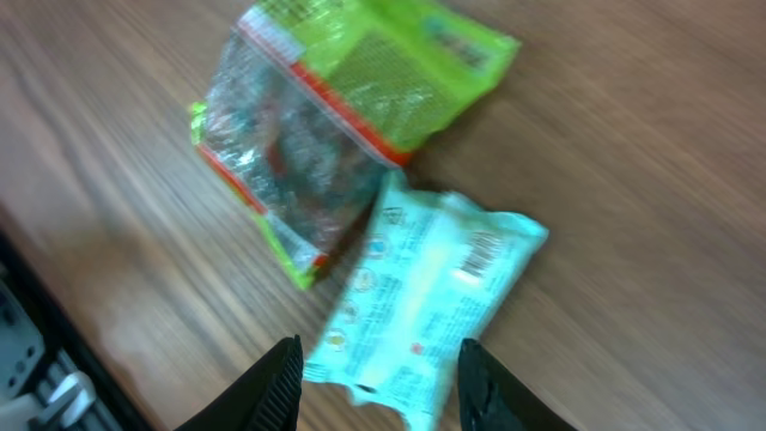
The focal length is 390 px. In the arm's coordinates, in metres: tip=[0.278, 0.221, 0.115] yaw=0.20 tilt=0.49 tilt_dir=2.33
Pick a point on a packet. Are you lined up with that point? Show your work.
Packet: pixel (448, 250)
Where the gripper would land: (435, 282)
Gap right in the picture ≈ 0.006 m
Gap up in the picture ≈ 0.016 m
Picture right, in the arm's axes = (cos(yaw), sin(yaw)) = (cos(0.20), sin(0.20)) = (0.980, 0.199)
Picture up, in the arm's axes = (-sin(yaw), cos(yaw)) = (-0.199, 0.980)
Move = gap right × picture right + gap up × picture up = 0.006 × (0.980, 0.199) + 0.016 × (-0.199, 0.980) = (0.003, 0.017) m
Target = tip + move = (0.278, 0.221) + (0.003, 0.017) = (0.281, 0.238) m
Distance to move = √(0.003² + 0.017²) = 0.017 m
Lined up (within 0.02 m)? 0.017 < 0.02, so yes
